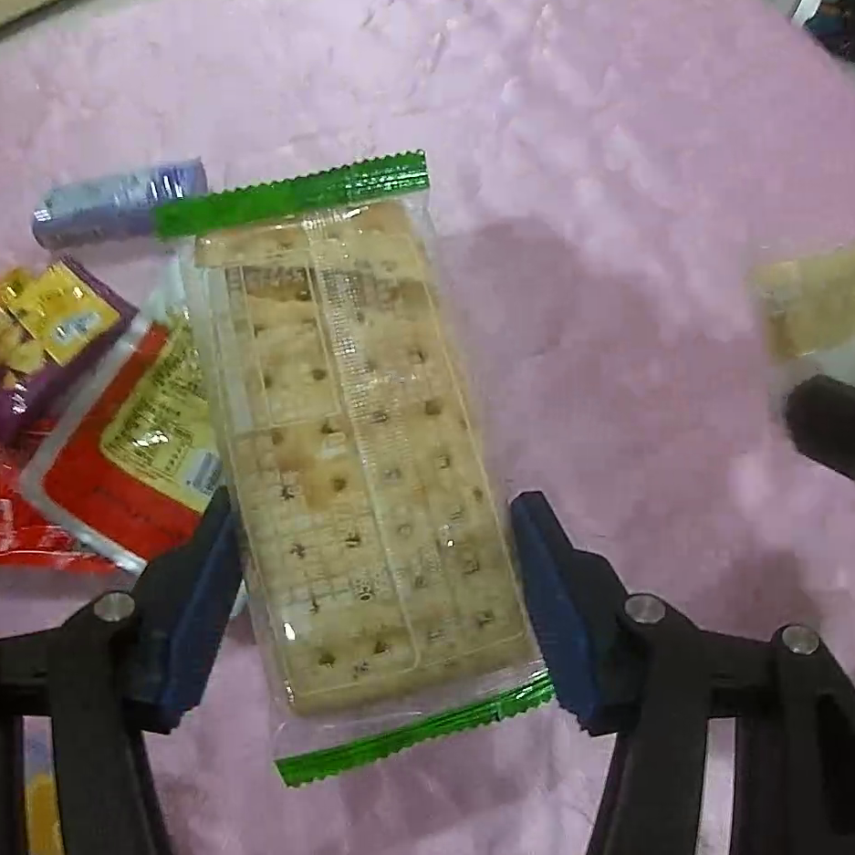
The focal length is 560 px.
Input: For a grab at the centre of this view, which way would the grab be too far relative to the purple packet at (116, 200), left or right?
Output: right
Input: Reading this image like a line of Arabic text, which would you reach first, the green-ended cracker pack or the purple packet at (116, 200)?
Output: the green-ended cracker pack
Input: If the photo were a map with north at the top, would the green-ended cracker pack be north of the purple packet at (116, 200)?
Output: no
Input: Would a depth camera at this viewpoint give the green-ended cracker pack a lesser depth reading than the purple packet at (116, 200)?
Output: yes
